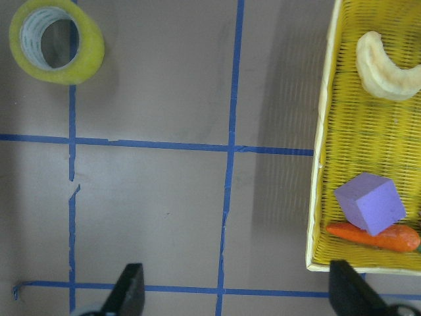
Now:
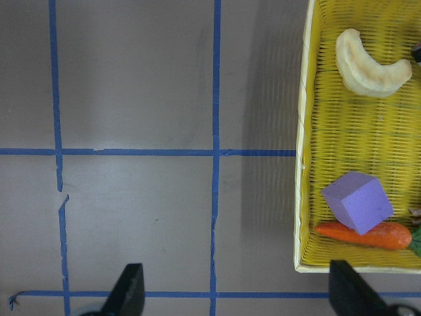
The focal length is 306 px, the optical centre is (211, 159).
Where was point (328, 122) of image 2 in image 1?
[344, 123]
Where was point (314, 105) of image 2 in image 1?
[331, 105]
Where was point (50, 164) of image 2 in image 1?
[64, 152]
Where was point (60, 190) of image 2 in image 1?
[71, 179]
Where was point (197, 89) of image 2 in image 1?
[215, 84]
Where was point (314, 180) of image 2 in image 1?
[327, 180]
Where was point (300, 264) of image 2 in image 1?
[311, 263]
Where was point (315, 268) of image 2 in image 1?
[326, 267]
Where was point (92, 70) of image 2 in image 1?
[110, 60]
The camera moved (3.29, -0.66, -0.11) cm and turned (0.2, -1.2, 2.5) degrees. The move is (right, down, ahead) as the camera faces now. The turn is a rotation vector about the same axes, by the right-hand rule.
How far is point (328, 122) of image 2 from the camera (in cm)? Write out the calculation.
In image 1: (344, 123)
Lens distortion: small
Corrected for the turn = (344, 123) rotated by (-0.2, 1.2, -2.5) degrees = (350, 118)
Disparity in x = 350 - 328 = 22 px
Pixels from centre = 350 - 211 = 139 px
Depth = (focal length * move right - pixels from centre * move ahead) / disparity = (306 * 3.29 - 139 * (-0.11)) / 22 = (1006.74 - (-15.29)) / 22 = 1022.03 / 22 = 46.5 cm
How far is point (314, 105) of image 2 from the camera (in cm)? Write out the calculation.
In image 1: (331, 105)
Lens distortion: small
Corrected for the turn = (331, 105) rotated by (-0.2, 1.2, -2.5) degrees = (336, 100)
Disparity in x = 336 - 314 = 22 px
Pixels from centre = 336 - 211 = 125 px
Depth = (focal length * move right - pixels from centre * move ahead) / disparity = (306 * 3.29 - 125 * (-0.11)) / 22 = (1006.74 - (-13.75)) / 22 = 1020.49 / 22 = 46.4 cm
